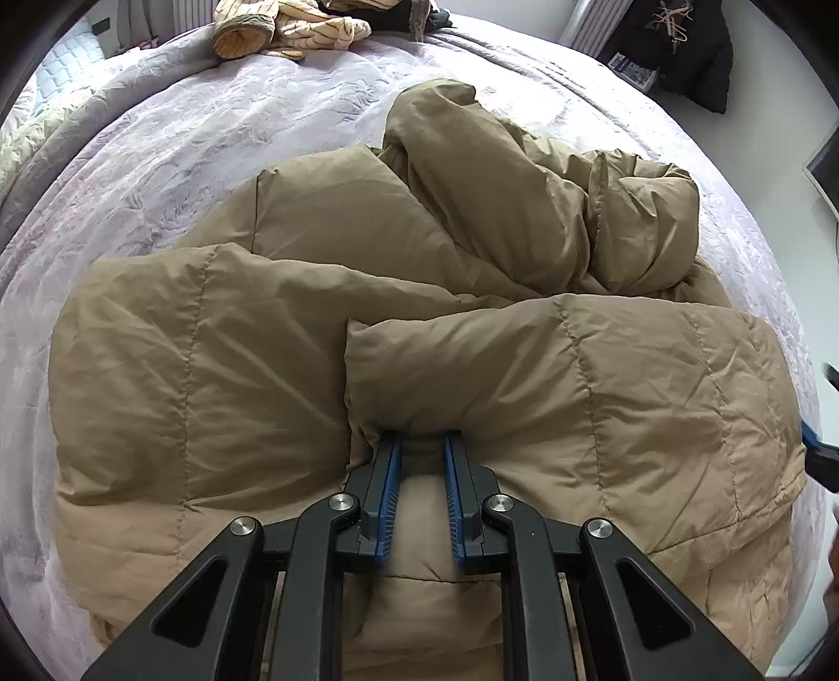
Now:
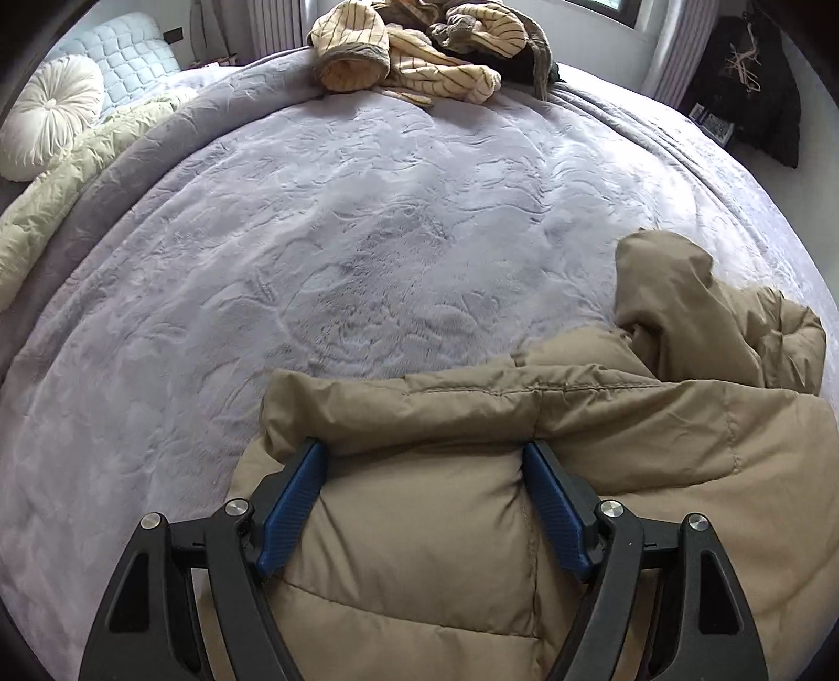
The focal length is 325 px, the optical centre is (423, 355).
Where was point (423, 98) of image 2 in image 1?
[296, 52]
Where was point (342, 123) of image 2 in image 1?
[224, 83]
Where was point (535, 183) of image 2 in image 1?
[363, 96]
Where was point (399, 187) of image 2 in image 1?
[243, 116]
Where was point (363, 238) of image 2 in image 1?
[204, 151]
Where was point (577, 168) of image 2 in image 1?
[417, 83]
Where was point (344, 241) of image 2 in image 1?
[193, 158]
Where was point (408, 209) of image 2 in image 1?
[242, 127]
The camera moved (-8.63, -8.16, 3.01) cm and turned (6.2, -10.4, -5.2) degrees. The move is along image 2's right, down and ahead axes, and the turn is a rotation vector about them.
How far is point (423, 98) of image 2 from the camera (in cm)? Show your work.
Match in image 1: (296, 52)
Lens distortion: too large to triangulate
Estimated depth ≈ 32.7 cm
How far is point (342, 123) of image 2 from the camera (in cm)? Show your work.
Match in image 1: (224, 83)
Lens distortion: too large to triangulate
Estimated depth ≈ 30.3 cm
